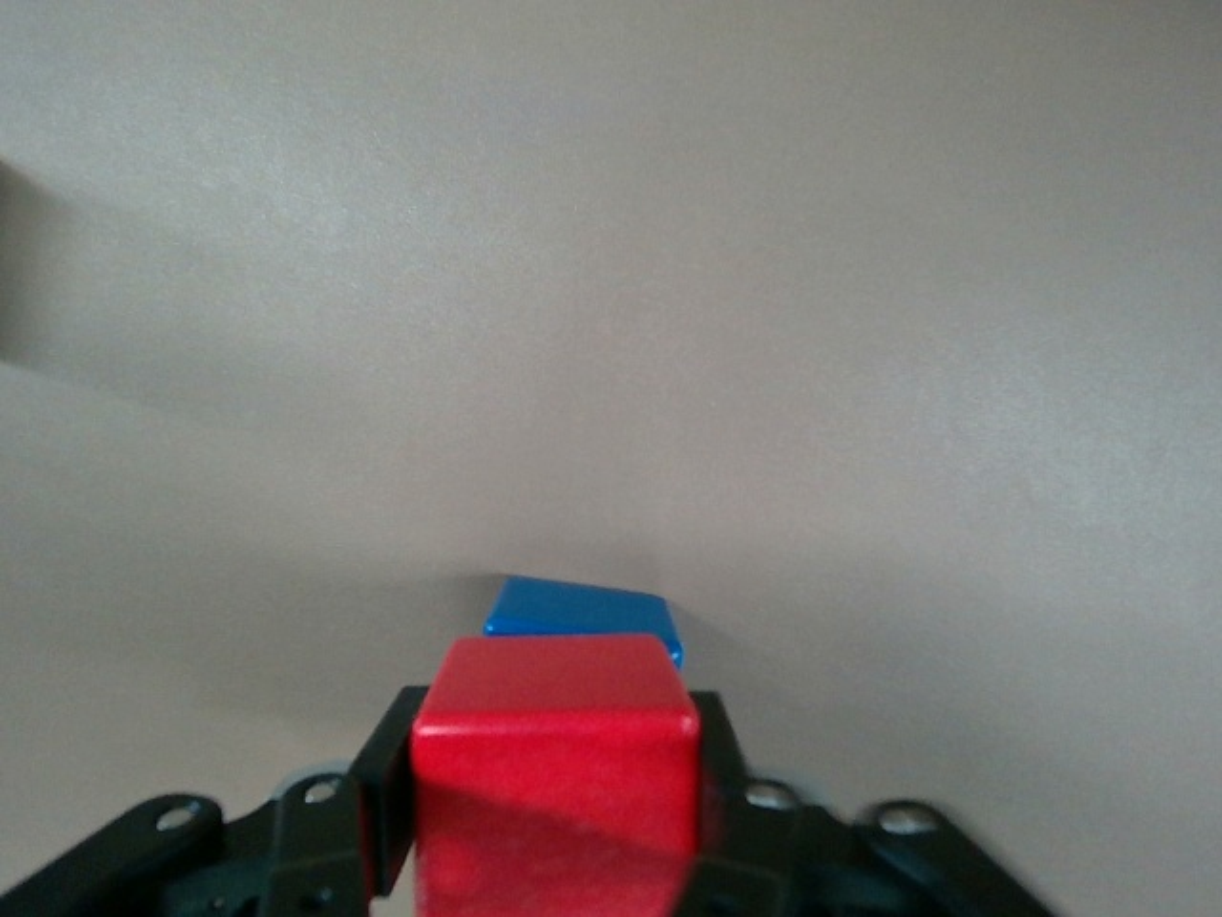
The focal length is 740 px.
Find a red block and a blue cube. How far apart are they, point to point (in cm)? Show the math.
Red block: at (556, 763), depth ≈ 13.1 cm
Blue cube: at (585, 618), depth ≈ 20.0 cm
Difference in the image plane ≈ 1.1 cm
Depth difference = 20.0 − 13.1 = 6.9 cm
Distance = √(difference in the image plane² + depth difference²) = √(1.1² + 6.9²) = 7.0 cm
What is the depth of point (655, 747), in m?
0.131
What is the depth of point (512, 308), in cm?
22.0
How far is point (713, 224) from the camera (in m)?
0.221
